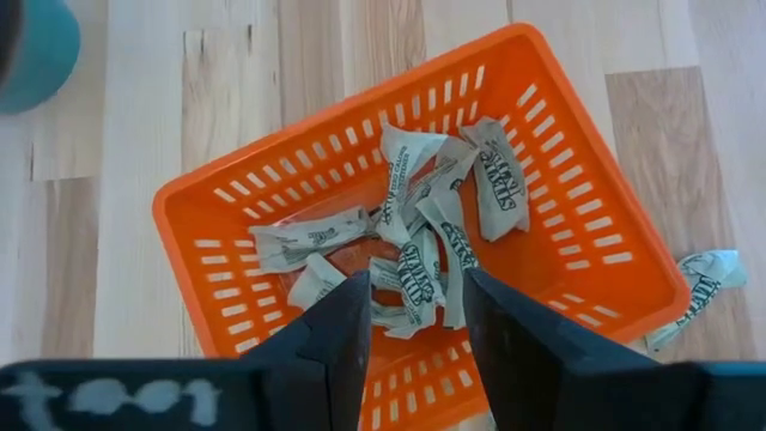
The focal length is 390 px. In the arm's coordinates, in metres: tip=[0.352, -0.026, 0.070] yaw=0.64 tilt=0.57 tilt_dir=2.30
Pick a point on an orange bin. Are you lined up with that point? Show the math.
Orange bin: at (563, 192)
Spot straight below the gripper: (418, 293)
Error right in the picture ≈ 0.058 m
Error up in the picture ≈ 0.039 m
Picture right, in the arm's axes = (cos(yaw), sin(yaw)) = (cos(0.64), sin(0.64)) = (0.802, 0.597)
Picture up, in the arm's axes = (-sin(yaw), cos(yaw)) = (-0.597, 0.802)
Move = error right · picture right + error up · picture up = 0.058 · (0.802, 0.597) + 0.039 · (-0.597, 0.802) = (0.023, 0.066) m
Target = tip + move = (0.352, -0.026) + (0.023, 0.066) = (0.375, 0.040) m
Distance to move = √(0.023² + 0.066²) = 0.070 m
Lined up (within 0.02 m)? 0.070 ≥ 0.02, so no
